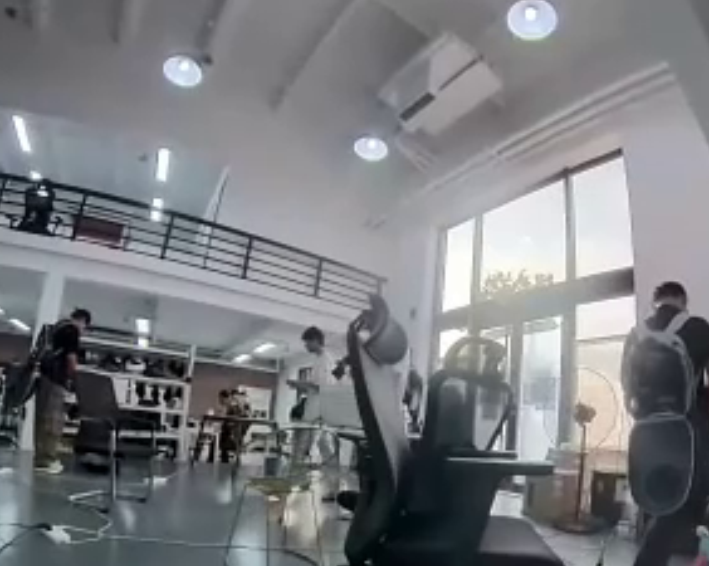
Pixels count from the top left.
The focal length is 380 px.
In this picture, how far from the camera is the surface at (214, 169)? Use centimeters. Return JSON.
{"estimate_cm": 667.7}
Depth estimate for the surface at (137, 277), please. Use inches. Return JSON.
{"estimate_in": 192.7}
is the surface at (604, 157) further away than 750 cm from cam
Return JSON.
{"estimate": false}
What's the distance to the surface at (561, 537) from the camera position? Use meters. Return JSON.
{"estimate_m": 2.188}
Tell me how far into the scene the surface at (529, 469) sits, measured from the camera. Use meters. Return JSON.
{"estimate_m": 0.663}
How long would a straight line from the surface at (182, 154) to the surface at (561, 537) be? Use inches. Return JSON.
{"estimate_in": 289.0}
